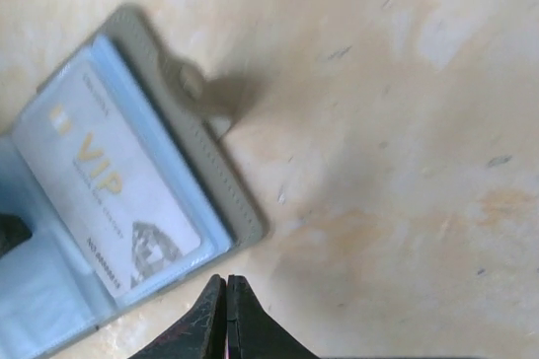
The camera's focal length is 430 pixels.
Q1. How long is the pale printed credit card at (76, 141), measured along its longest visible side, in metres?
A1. 0.089 metres.

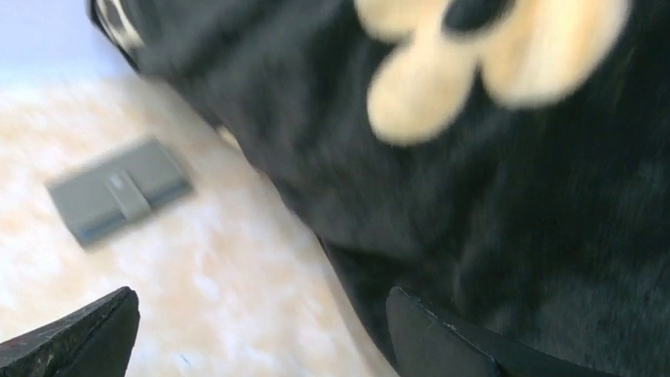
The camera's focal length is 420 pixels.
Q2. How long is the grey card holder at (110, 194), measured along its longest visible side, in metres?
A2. 0.104 metres.

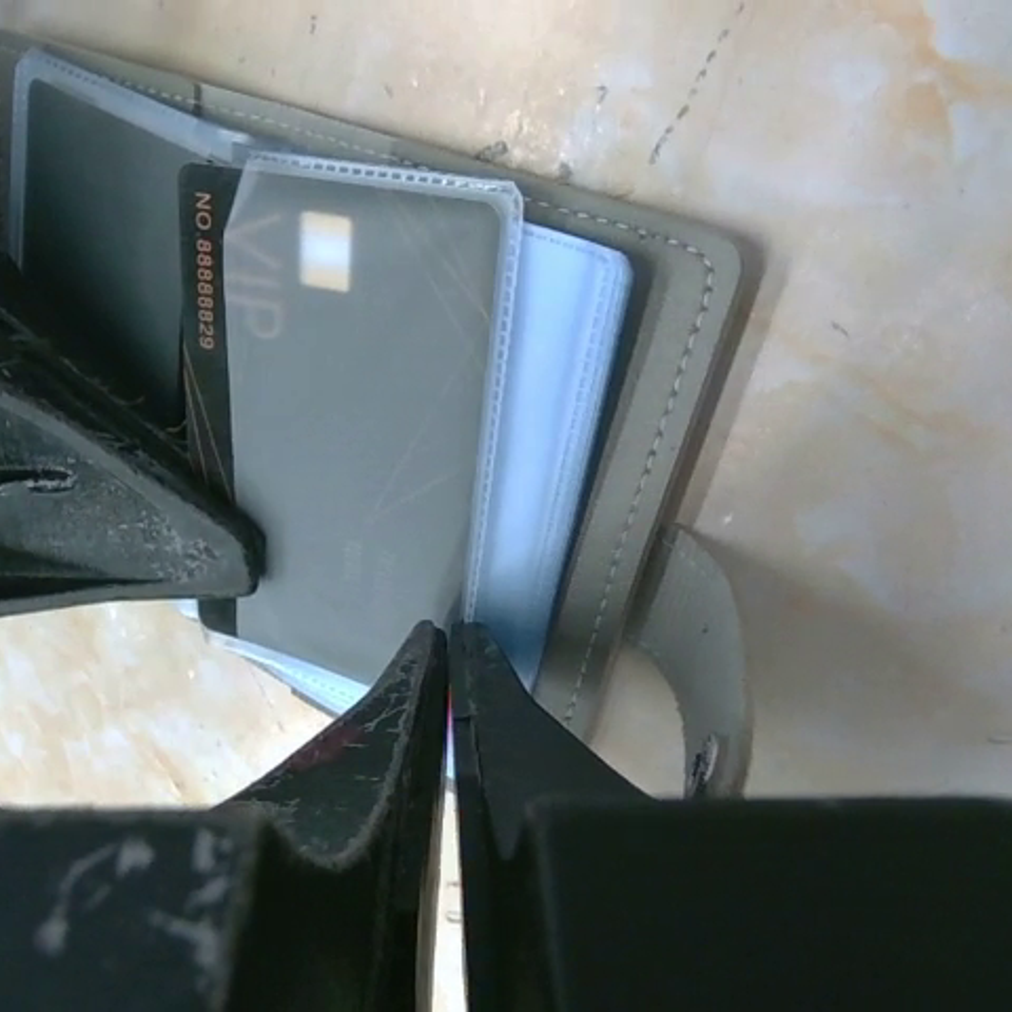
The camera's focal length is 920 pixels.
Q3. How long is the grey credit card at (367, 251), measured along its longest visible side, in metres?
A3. 0.087 metres.

